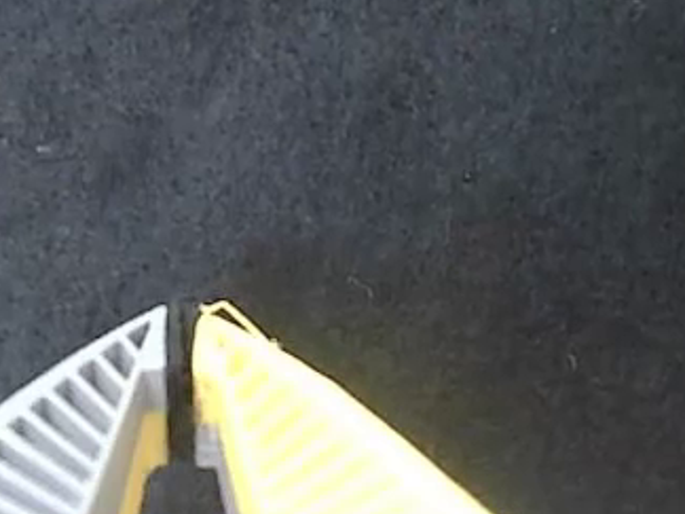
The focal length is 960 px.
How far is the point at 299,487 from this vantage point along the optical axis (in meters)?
0.099

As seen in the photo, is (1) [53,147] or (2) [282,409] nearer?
(2) [282,409]

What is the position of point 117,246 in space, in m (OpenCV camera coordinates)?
(-0.033, -0.001, 0.140)

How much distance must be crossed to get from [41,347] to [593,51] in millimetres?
93

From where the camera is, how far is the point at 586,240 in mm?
149

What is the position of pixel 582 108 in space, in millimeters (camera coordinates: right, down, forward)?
(36, -22, 148)

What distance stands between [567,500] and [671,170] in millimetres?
51

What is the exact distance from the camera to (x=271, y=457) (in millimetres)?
103

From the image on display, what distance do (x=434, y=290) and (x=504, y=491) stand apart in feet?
0.102

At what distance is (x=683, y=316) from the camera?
15.2 centimetres

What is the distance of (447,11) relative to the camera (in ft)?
0.477

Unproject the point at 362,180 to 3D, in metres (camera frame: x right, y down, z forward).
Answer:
(0.003, -0.011, 0.145)

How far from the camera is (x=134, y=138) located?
0.140 m

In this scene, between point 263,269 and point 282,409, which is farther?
point 263,269

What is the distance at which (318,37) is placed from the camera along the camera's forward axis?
5.63 inches

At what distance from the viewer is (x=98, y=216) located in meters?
0.140

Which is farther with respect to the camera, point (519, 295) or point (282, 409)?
point (519, 295)

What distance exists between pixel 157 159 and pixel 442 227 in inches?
1.73

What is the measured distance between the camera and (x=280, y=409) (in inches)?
4.35

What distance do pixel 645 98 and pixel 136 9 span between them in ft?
0.254
